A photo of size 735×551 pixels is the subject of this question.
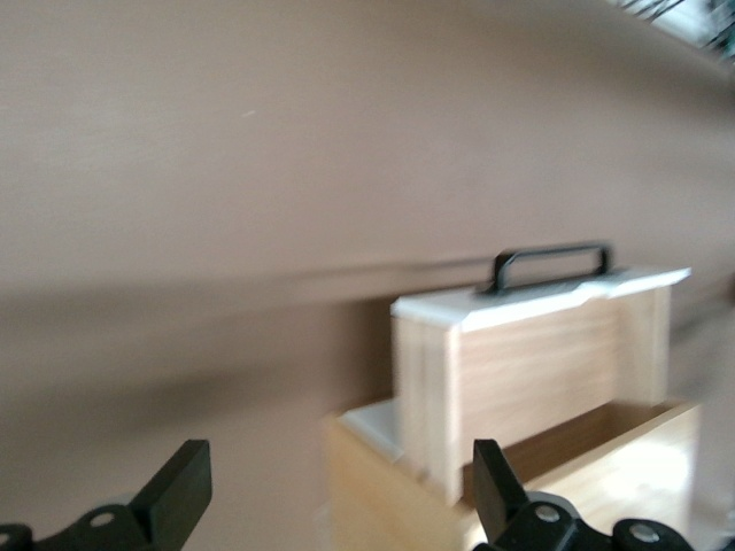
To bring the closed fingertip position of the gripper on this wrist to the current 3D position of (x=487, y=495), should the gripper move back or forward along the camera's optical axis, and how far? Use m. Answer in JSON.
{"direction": "back", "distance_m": 0.034}

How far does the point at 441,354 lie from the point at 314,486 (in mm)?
241

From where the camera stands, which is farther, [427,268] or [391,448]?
[427,268]

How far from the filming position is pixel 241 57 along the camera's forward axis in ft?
1.185

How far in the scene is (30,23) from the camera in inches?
11.30

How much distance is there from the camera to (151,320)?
35.2 cm

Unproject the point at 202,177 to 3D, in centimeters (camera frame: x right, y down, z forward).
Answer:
(-13.6, -8.3, 35.8)

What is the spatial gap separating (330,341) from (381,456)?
0.396ft

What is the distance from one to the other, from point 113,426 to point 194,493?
10.36 inches

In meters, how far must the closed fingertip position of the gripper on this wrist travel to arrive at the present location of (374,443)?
0.259

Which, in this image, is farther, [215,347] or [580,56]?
[580,56]

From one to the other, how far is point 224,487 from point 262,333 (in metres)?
0.147

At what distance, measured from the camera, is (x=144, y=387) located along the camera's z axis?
35.6 cm

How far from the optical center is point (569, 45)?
0.583 meters

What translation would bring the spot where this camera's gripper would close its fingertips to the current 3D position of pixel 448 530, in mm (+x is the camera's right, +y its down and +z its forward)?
(65, 117, 151)

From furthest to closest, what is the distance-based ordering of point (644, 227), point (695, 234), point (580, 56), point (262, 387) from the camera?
1. point (695, 234)
2. point (644, 227)
3. point (580, 56)
4. point (262, 387)

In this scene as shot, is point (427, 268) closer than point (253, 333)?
No

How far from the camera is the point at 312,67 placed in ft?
1.297

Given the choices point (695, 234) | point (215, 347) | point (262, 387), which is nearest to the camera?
point (215, 347)

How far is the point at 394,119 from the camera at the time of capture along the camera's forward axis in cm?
45.0

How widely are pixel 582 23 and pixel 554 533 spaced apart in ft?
2.242

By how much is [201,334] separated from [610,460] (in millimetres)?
367

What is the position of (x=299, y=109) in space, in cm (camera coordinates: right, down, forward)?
(-6.4, -15.2, 39.4)

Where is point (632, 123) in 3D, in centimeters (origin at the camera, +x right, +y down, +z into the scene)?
(40.9, -24.6, 69.2)

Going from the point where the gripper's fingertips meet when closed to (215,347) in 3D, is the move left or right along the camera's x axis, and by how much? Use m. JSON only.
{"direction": "left", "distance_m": 0.124}

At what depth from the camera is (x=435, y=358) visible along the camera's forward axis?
12.84 inches

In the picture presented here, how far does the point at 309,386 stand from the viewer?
441 millimetres
